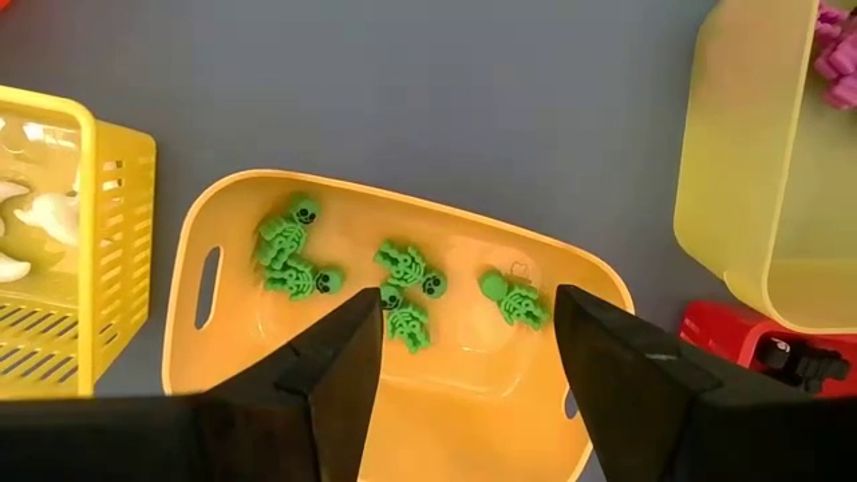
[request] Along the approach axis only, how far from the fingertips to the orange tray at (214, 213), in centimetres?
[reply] 4.5 cm in the pointing direction.
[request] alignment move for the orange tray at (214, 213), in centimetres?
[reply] Needs 8.3 cm to the left and 1.2 cm up to point at the orange tray at (214, 213).
